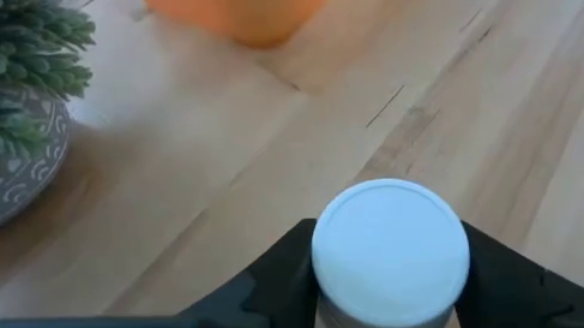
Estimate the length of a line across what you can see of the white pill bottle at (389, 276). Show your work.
True size ≈ 3.4 cm
Endpoints: (318, 285), (469, 267)
Apparent size = √((469 − 318)² + (285 − 267)²) = 152 px
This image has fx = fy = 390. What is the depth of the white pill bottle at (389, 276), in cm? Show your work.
Depth = focal length × true size ÷ apparent size = 390 × 3.4 ÷ 152 = 8.7 cm
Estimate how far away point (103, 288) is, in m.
0.160
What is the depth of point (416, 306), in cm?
8.2
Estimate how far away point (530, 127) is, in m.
0.192
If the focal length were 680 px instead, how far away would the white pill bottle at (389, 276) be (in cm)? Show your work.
Depth = focal length × true size ÷ apparent size = 680 × 3.4 ÷ 152 = 15.2 cm
